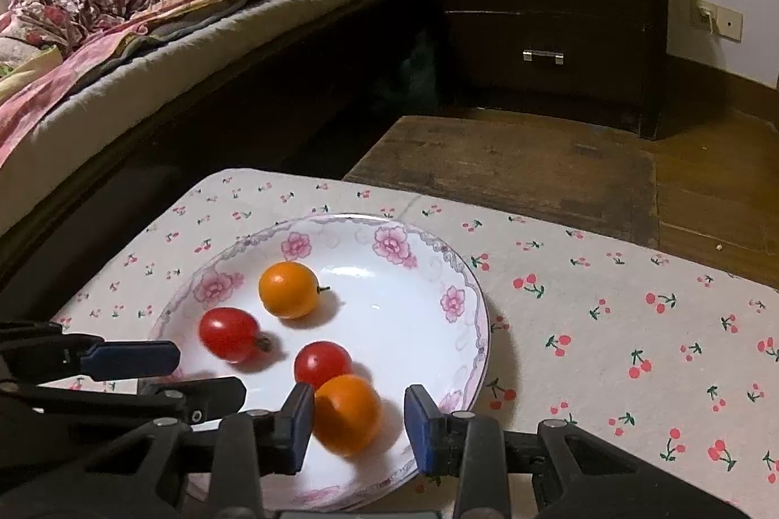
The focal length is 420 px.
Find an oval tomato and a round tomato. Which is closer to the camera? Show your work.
Oval tomato: pixel (230, 334), depth ≈ 22.2 cm
Round tomato: pixel (322, 362), depth ≈ 19.5 cm
Comparison: 19.5 < 22.2
Closer to the camera: round tomato
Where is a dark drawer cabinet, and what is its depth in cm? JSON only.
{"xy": [546, 9], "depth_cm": 66.3}
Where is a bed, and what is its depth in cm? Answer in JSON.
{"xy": [41, 71], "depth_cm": 32.4}
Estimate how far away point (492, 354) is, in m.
0.212
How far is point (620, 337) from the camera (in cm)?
19.4
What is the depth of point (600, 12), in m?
0.605
